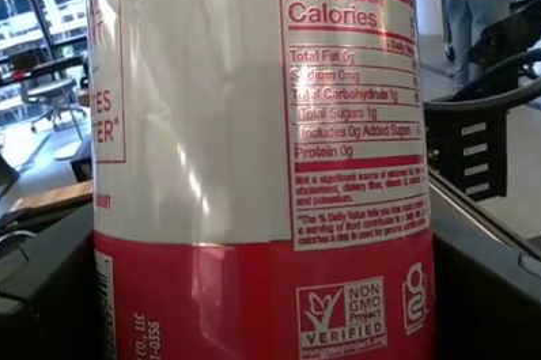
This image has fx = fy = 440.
The up/down move of the end effector in its own frame that lines it up with the red can is 1.1 inches up.
